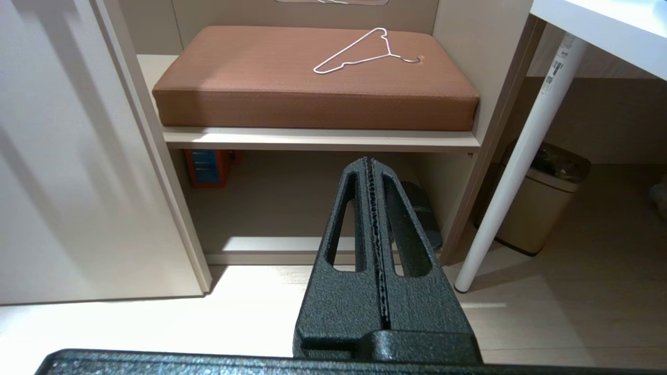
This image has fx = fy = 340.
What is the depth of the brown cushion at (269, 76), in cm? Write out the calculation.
Physical size ≈ 66.2 cm
Edge pixels: (163, 75), (466, 80)
Apparent size = √((466 - 163)² + (80 - 75)²) = 303 px
Distance = focal length × physical size / apparent size = 340 × 66.2 / 303 = 74.3 cm
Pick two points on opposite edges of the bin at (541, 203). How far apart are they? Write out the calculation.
Physical size ≈ 32.2 cm
Edge pixels: (518, 251), (568, 151)
Apparent size = √((568 - 518)² + (251 - 151)²) = 112 px
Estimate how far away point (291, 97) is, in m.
0.692
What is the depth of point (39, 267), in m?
0.759
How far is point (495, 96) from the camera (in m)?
0.657
